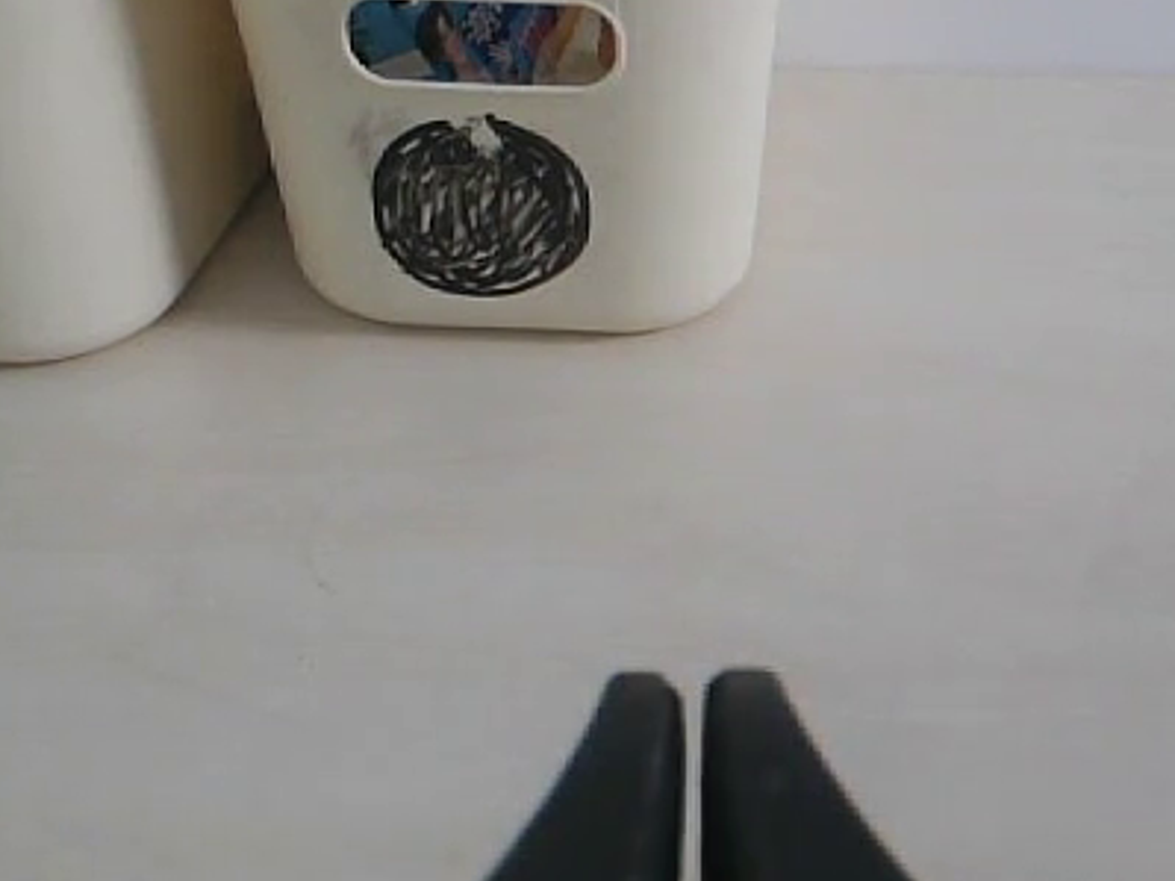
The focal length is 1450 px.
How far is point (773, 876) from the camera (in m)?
0.084
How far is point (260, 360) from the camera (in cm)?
46.8
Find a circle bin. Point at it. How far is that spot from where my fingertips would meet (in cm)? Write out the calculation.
Where the fingertips would meet: at (707, 768), depth: about 12.0 cm
Circle bin: at (643, 163), depth: about 43.8 cm
Ahead = object depth - fingertip depth = 43.8 - 12.0 = 31.8 cm
Right of the fingertips: about -2.1 cm
Down from the fingertips: about -9.8 cm
Total distance = sqrt(ahead^2 + right^2 + down^2) = sqrt(31.8^2 + (-2.1)^2 + (-9.8)^2) = 33.3 cm
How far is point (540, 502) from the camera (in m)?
0.414
